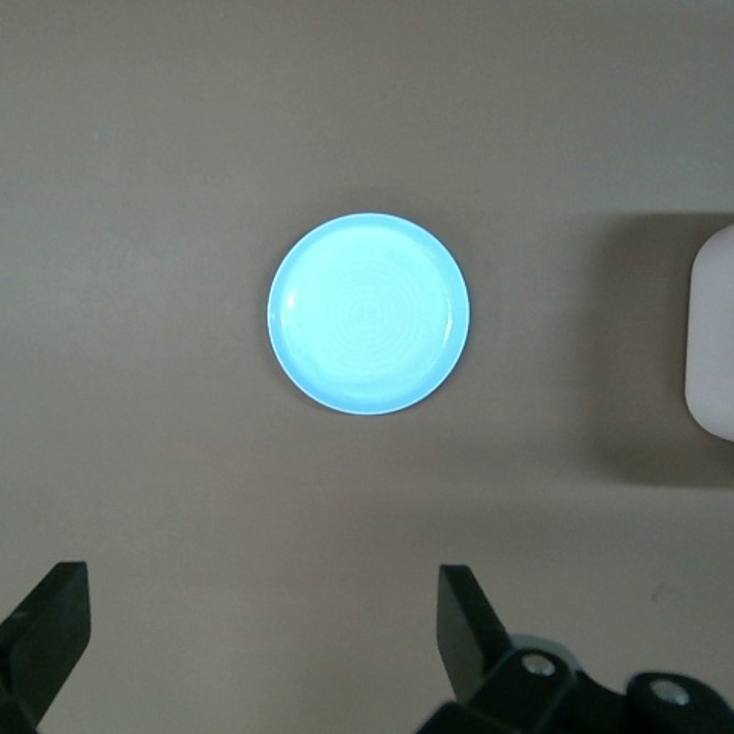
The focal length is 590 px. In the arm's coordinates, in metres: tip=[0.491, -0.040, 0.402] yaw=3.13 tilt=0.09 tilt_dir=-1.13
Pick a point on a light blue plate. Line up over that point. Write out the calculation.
Light blue plate: at (367, 298)
Going straight down, the gripper lands at: (306, 433)
Gap right in the picture ≈ 0.061 m
Gap up in the picture ≈ 0.128 m
Picture right, in the arm's axes = (cos(yaw), sin(yaw)) = (cos(3.13), sin(3.13)) = (-1.000, 0.012)
Picture up, in the arm's axes = (-sin(yaw), cos(yaw)) = (-0.012, -1.000)
Move = gap right × picture right + gap up × picture up = 0.061 × (-1.000, 0.012) + 0.128 × (-0.012, -1.000) = (-0.063, -0.127) m
New position = tip + move = (0.491, -0.040) + (-0.063, -0.127) = (0.428, -0.167) m
Distance to move = √((-0.063)² + (-0.127)²) = 0.142 m
Lined up before moving (within 0.02 m)? 0.142 ≥ 0.02, so no
